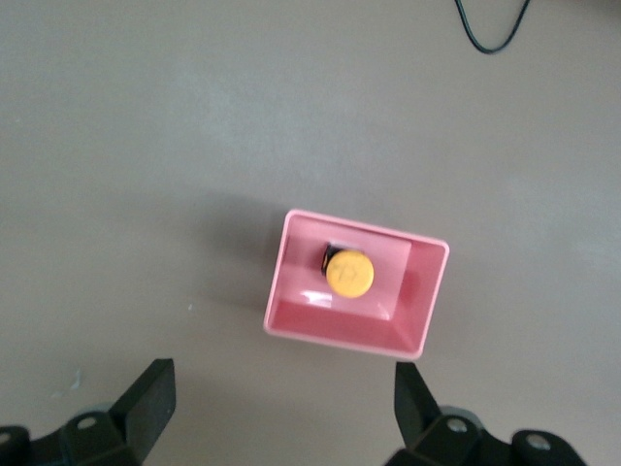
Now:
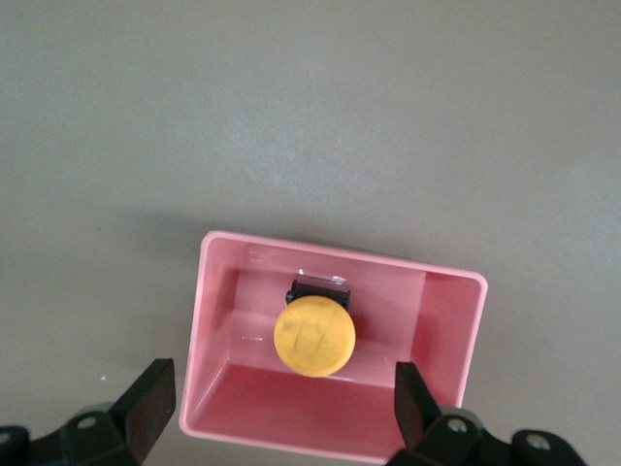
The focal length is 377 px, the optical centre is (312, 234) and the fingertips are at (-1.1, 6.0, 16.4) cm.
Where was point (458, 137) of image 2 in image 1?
[437, 156]
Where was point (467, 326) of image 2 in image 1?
[435, 276]
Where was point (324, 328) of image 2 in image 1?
[356, 268]
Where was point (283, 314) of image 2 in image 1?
[333, 260]
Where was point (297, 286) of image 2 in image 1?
[331, 248]
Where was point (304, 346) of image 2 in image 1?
[344, 278]
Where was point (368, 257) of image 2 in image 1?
[382, 229]
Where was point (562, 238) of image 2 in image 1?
[499, 225]
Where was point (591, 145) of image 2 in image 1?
[521, 167]
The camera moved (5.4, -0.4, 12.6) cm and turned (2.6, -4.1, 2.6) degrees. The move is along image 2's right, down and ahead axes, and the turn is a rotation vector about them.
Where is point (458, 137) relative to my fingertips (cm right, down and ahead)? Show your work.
Match in image 1: (437, 156)
Lens distortion: small
With the camera's turn undone = (437, 156) rotated by (-2.6, 4.1, -2.6) degrees = (463, 166)
Disparity in y = 166 - 137 = 29 px
Pixels from centre = 166 - 234 = -68 px
Depth = (focal length * move down - pixels from centre * move ahead) / disparity = (377 * (-0.4) - (-68) * 12.6) / 29 = (-150.8 - (-856.8)) / 29 = 706 / 29 = 24.3 cm
Right of the camera = (x - centre x) * depth / focal length = (458 - 312) * 24.3 / 377 = 9.4 cm
Down from the camera = (y - centre y) * depth / focal length = (137 - 234) * 24.3 / 377 = -6.3 cm
Offset = (right, down, depth) - fingertips = (9.4, -6.3, 24.3) - (-1.1, 6.0, 16.4) = (10.5, -12.3, 7.9) cm
If I closed now, would that point be between the fingertips? no
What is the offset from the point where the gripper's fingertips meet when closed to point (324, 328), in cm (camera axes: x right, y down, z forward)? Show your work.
Match in image 1: (356, 268)
Lens distortion: small
With the camera's turn undone = (356, 268) rotated by (-2.6, 4.1, -2.6) degrees = (386, 283)
Disparity in x = 386 - 324 = 62 px
Pixels from centre = 386 - 312 = 74 px
Depth = (focal length * move right - pixels from centre * move ahead) / disparity = (377 * 5.4 - 74 * 12.6) / 62 = (2035.8 - 932.4) / 62 = 1103.4 / 62 = 17.8 cm
Right of the camera = (x - centre x) * depth / focal length = (324 - 312) * 17.8 / 377 = 0.6 cm
Down from the camera = (y - centre y) * depth / focal length = (328 - 234) * 17.8 / 377 = 4.4 cm
Offset = (right, down, depth) - fingertips = (0.6, 4.4, 17.8) - (-1.1, 6.0, 16.4) = (1.7, -1.6, 1.4) cm
If I closed now, would that point be between the fingertips? no
